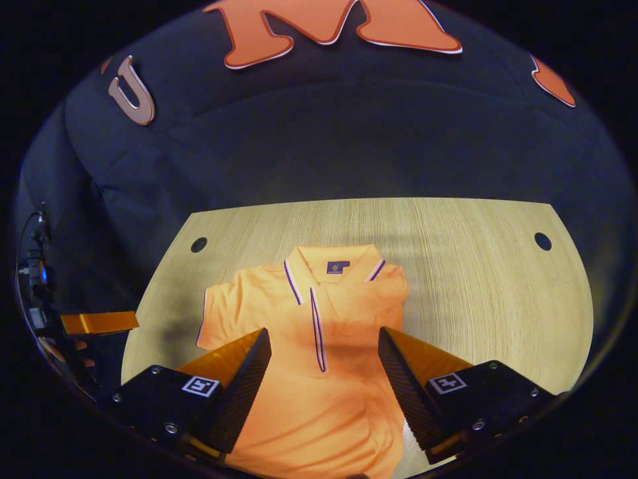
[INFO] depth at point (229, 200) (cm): 55.1
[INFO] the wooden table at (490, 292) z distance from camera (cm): 25.8
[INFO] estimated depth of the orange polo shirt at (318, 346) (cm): 27.3
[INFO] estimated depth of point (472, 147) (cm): 28.6
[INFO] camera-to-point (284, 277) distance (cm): 37.4
